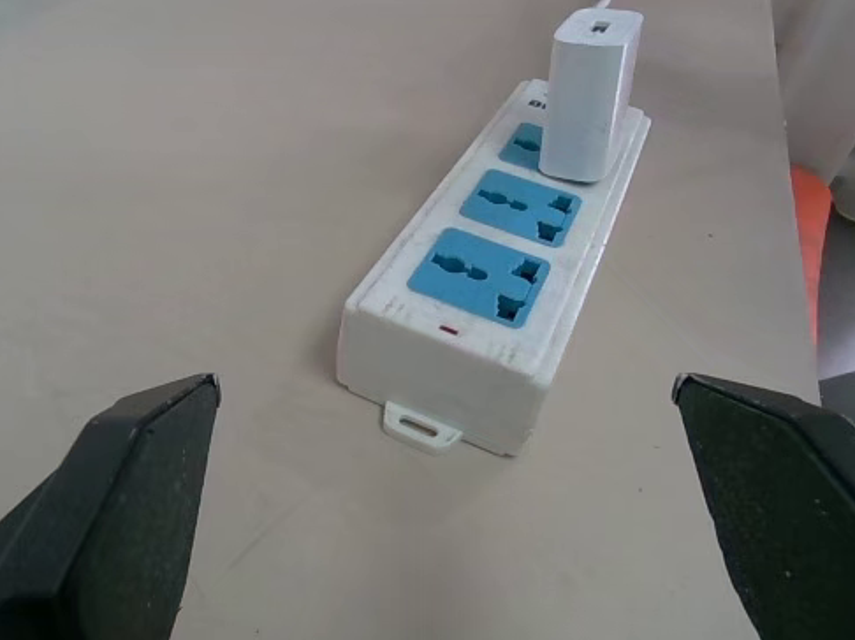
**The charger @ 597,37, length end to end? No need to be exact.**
6 cm

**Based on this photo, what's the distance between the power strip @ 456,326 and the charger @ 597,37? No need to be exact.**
11 cm

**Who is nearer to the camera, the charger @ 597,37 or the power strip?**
the power strip

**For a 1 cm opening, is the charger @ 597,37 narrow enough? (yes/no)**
no

